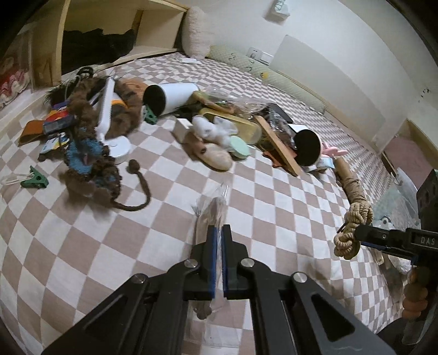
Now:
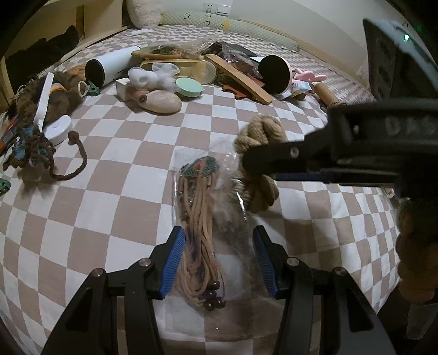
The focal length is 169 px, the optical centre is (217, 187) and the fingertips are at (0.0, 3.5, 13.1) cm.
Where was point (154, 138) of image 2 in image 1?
[211, 193]
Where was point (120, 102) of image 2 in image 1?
[176, 142]
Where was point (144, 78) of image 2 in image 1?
[208, 130]
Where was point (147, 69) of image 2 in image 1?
[209, 120]
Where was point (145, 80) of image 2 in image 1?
[208, 132]
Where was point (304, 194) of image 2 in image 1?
[313, 260]
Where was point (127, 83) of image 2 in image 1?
[189, 128]
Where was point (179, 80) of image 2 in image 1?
[232, 139]
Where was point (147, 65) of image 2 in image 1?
[209, 116]
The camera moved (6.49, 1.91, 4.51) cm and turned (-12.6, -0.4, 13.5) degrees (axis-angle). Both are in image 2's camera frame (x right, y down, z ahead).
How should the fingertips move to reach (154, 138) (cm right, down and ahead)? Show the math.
Match in image 1: (211, 193)
Lens distortion: too large to triangulate
Depth by eye ≈ 18.6 cm
Right of the camera ≈ -7.5 cm
Down from the camera ≈ -5.9 cm
Offset = (right, down, depth) - fingertips = (-7.5, -5.9, 18.6) - (0.0, 3.5, 13.1) = (-7.5, -9.4, 5.5) cm
Between the fingers? no
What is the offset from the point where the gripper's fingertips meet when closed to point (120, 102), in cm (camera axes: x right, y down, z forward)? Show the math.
Match in image 1: (176, 142)
Lens distortion: too large to triangulate
Depth by eye ≈ 21.0 cm
Right of the camera ≈ -15.5 cm
Down from the camera ≈ -13.6 cm
Offset = (right, down, depth) - fingertips = (-15.5, -13.6, 21.0) - (0.0, 3.5, 13.1) = (-15.5, -17.1, 7.9) cm
Between the fingers? no
